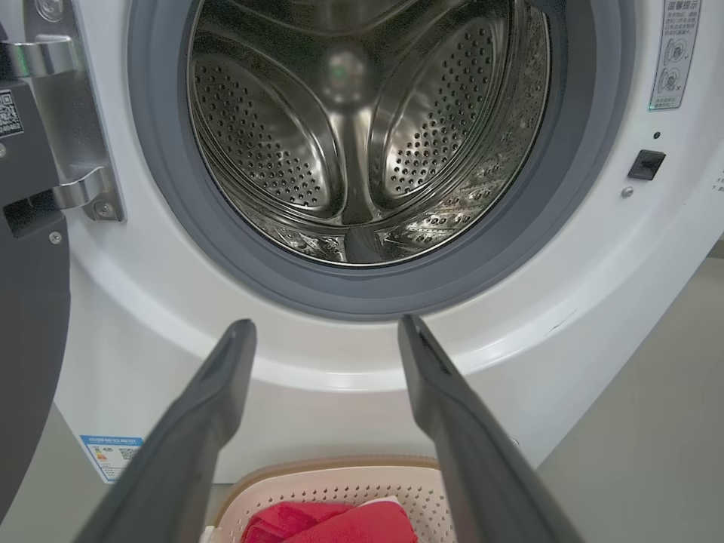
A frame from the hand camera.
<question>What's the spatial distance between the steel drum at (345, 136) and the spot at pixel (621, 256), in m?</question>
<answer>0.404</answer>
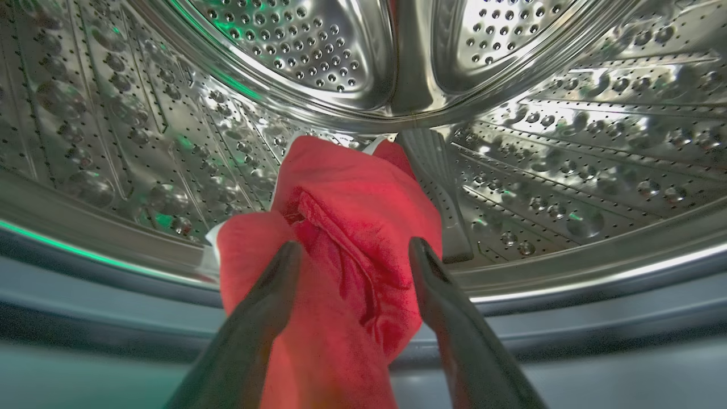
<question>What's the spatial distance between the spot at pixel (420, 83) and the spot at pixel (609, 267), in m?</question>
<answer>0.252</answer>
